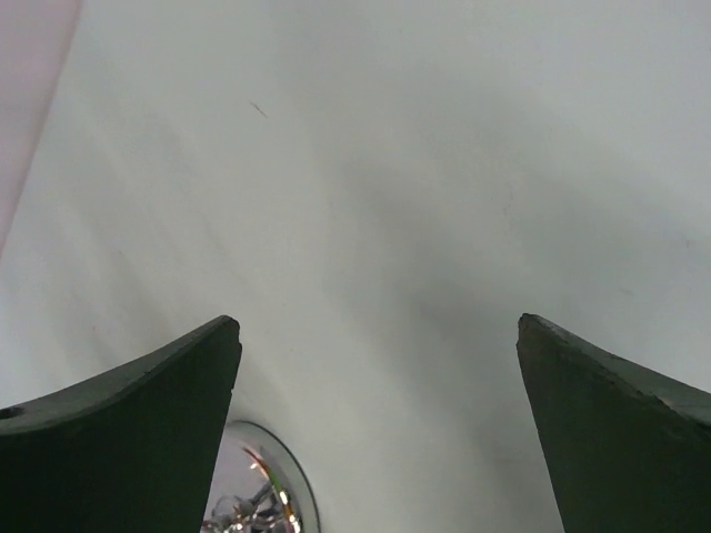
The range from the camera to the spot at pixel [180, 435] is 11 cm.
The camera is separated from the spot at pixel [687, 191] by 22 cm.
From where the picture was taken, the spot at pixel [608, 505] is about 9 cm away.
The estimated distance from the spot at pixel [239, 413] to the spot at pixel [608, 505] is 36 cm.
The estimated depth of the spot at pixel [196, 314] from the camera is 44 cm.
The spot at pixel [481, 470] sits 28 cm from the camera.
